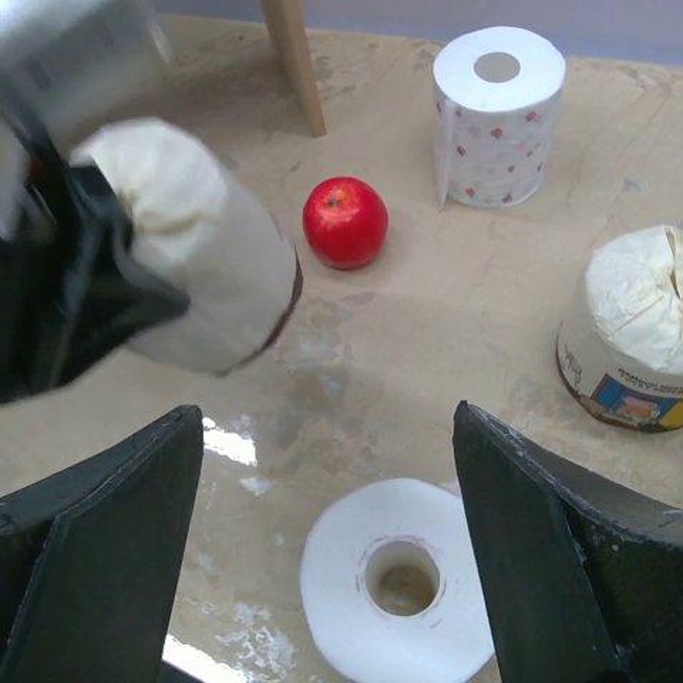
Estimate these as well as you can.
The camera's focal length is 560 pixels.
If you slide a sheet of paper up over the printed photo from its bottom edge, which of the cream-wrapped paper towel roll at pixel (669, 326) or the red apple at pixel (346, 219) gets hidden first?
the cream-wrapped paper towel roll
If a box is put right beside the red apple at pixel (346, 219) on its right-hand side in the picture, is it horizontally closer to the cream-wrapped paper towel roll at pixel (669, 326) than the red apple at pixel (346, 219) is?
yes
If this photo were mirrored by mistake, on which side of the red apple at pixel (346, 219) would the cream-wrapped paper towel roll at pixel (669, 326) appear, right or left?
left
